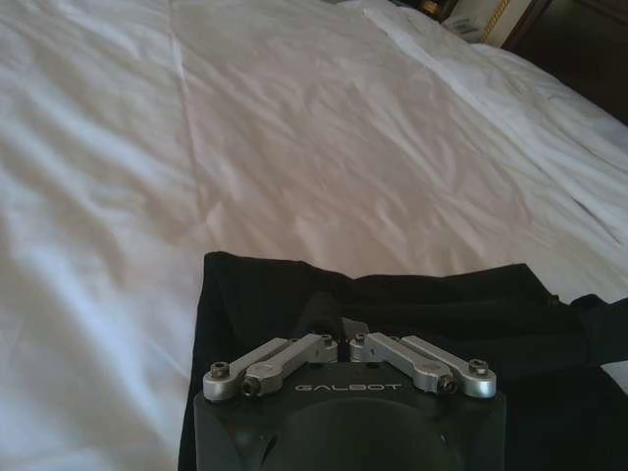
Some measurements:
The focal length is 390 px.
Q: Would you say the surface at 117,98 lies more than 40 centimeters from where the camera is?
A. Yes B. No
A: A
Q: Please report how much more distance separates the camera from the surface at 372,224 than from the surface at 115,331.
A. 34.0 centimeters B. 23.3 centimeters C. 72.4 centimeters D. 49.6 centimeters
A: B
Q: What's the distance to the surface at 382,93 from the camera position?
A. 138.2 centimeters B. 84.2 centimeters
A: B
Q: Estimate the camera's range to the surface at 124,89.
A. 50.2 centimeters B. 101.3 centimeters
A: A
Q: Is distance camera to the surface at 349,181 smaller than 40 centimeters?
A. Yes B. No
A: B
